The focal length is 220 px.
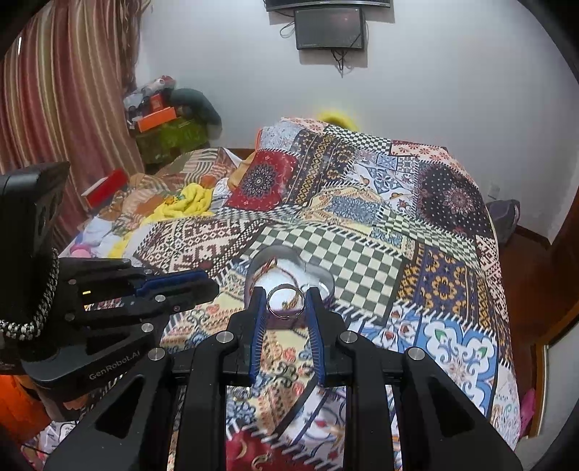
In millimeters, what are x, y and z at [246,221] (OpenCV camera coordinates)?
(-58, -30, 359)

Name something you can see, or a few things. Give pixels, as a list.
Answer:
- silver bangle (286,303)

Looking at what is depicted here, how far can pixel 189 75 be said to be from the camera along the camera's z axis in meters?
1.328

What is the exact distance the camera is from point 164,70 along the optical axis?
1328 millimetres

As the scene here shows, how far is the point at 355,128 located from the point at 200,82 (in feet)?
4.016

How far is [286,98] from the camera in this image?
1262 millimetres

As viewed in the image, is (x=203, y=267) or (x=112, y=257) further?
(x=112, y=257)

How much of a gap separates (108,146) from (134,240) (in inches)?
61.06

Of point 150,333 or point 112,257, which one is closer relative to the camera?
point 150,333

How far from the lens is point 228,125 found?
1557mm

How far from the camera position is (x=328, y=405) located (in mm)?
154

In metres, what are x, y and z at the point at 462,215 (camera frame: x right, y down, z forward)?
(0.469, -0.063, 0.439)

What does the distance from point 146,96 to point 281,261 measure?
170.2 cm

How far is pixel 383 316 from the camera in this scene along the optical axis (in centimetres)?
22.6

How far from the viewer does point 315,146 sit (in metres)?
0.610

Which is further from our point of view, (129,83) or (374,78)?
(129,83)

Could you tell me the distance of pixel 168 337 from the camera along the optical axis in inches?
8.57

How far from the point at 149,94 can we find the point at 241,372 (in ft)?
6.036
